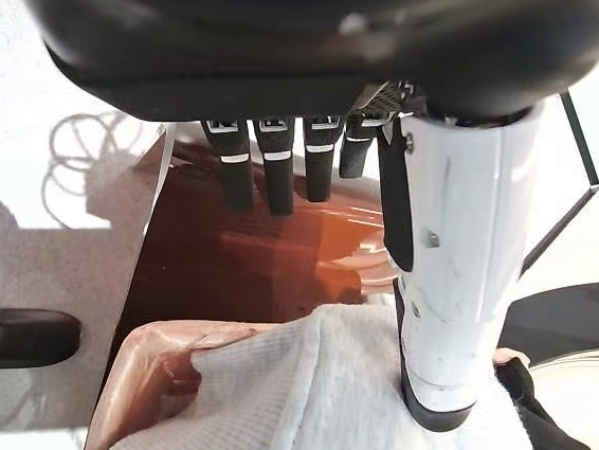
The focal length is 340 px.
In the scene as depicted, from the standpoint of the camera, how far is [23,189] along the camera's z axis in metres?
0.40

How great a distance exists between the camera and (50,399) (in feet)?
1.32

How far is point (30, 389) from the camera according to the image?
1.296 feet

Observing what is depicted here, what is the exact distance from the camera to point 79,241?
0.42 metres

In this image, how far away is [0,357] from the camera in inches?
14.01

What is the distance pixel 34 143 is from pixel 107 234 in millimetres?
135

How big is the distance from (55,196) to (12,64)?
6.47 inches

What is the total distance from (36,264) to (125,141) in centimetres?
18.0

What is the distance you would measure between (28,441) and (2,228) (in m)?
0.24

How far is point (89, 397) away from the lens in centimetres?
42.1

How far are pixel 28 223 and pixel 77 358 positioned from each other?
0.555 ft

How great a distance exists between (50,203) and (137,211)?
0.10 m

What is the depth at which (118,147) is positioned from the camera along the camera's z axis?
1.457 ft

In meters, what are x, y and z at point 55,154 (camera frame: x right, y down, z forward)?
(-0.296, -0.086, 0.413)

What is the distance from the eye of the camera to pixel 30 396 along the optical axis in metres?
0.40

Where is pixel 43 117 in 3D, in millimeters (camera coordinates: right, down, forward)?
(-309, -131, 409)

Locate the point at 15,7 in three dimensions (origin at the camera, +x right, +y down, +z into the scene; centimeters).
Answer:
(-34.3, -26.2, 40.0)

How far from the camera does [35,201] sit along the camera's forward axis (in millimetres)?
402
